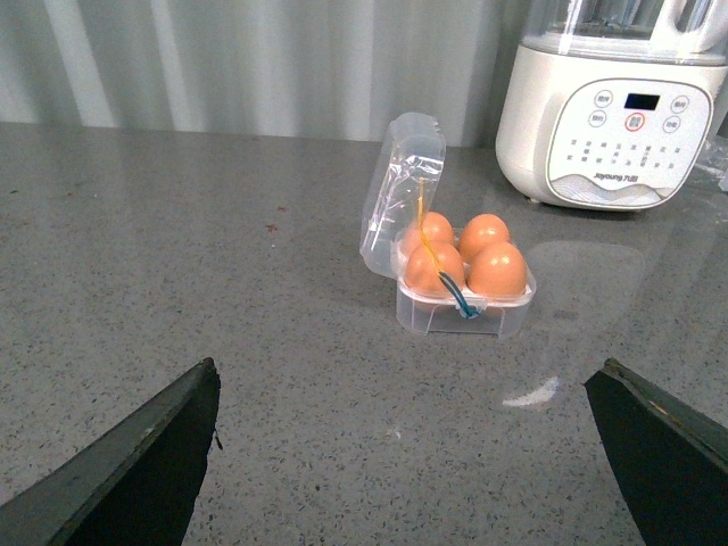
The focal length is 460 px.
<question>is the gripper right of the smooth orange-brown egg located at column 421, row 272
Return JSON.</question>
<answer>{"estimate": false}</answer>
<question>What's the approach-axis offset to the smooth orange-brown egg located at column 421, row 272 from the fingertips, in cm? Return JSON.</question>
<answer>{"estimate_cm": 20.0}</answer>
